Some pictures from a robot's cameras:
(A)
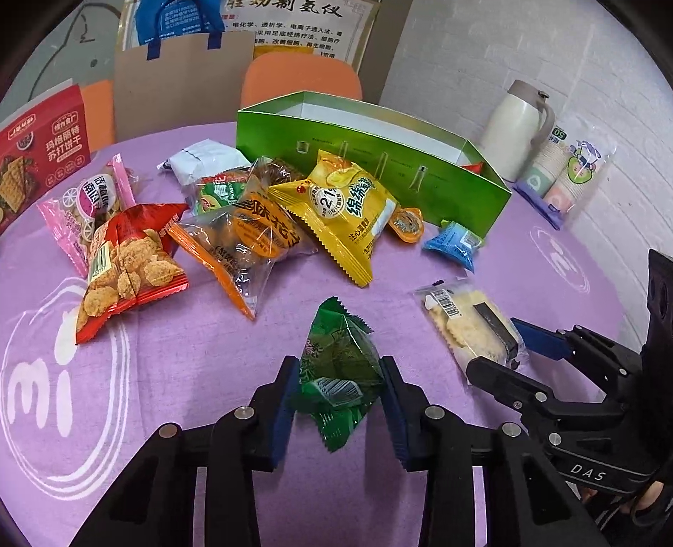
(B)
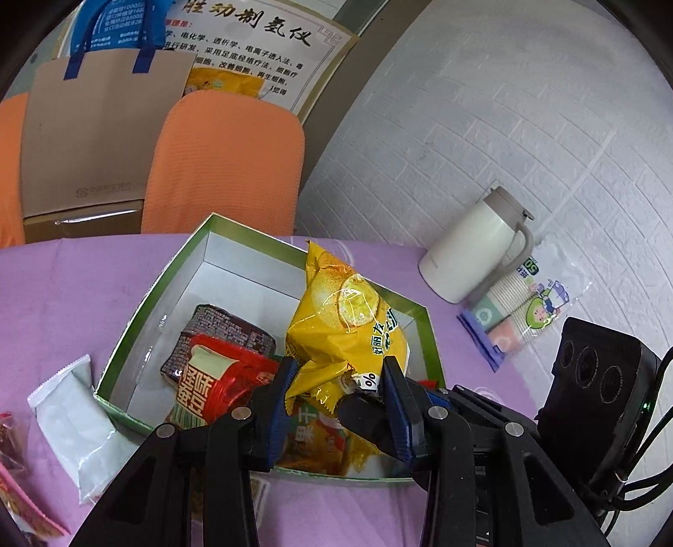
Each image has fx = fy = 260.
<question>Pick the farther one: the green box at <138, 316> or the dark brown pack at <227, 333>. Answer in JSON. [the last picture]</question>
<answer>{"value": "dark brown pack"}</answer>
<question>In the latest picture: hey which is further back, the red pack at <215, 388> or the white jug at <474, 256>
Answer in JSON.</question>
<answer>{"value": "white jug"}</answer>
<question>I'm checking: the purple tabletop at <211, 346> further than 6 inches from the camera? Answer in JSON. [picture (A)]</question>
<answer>{"value": false}</answer>
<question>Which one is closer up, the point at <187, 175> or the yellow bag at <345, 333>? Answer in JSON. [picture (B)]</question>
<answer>{"value": "yellow bag at <345, 333>"}</answer>
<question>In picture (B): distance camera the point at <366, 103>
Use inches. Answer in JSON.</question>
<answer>{"value_in": 31}</answer>
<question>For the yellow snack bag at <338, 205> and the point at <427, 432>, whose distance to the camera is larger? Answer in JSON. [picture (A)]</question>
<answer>{"value": "yellow snack bag at <338, 205>"}</answer>
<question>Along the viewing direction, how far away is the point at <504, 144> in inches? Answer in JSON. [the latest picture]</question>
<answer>{"value_in": 18}</answer>
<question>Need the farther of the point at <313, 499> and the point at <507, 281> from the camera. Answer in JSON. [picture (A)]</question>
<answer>{"value": "point at <507, 281>"}</answer>
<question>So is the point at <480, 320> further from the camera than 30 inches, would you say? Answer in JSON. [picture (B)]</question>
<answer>{"value": false}</answer>
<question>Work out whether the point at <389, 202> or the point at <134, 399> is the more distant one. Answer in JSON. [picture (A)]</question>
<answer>{"value": "point at <389, 202>"}</answer>
